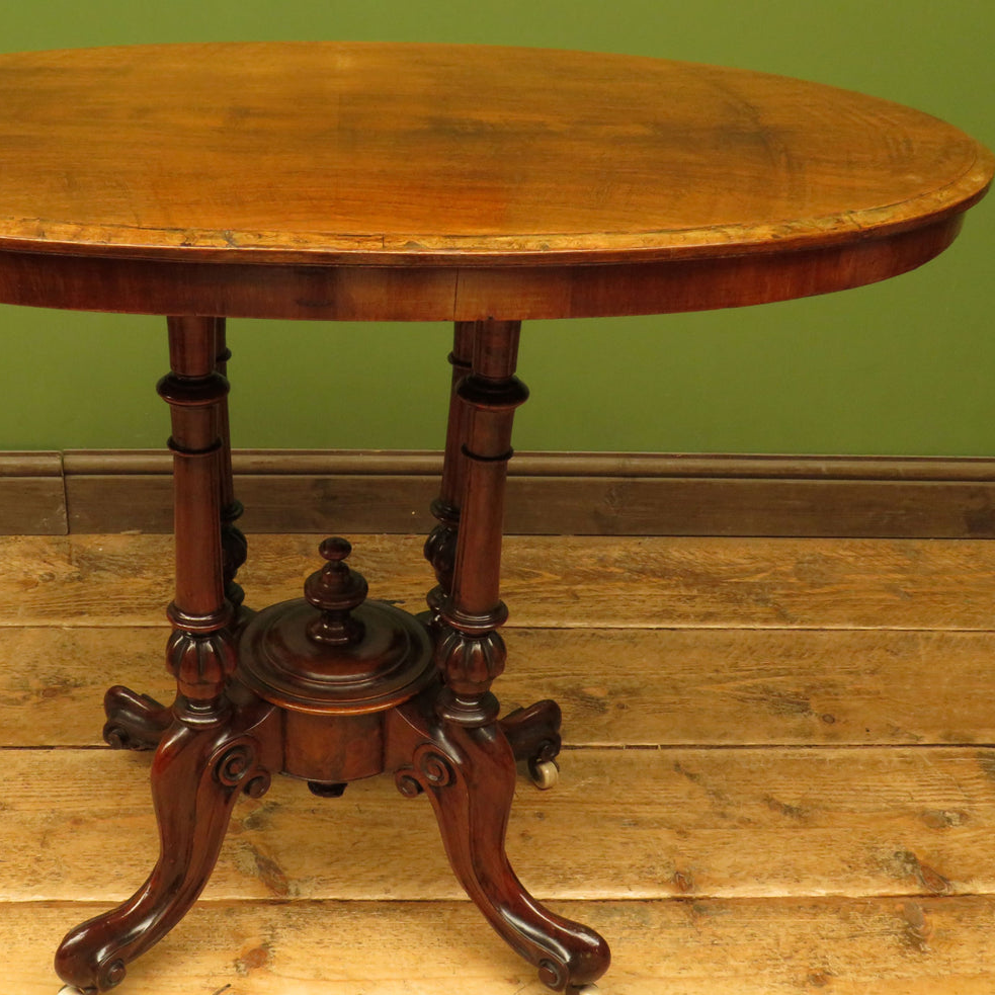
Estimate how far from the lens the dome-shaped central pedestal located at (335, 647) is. That's 1814 mm.
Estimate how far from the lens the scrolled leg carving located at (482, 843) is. That's 1742 mm.
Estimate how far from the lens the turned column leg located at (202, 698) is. That's 1706 mm.
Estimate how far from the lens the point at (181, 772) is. That's 1714 mm.
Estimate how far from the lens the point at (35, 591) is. That's 2385 mm.
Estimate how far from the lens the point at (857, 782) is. That's 2027 mm.
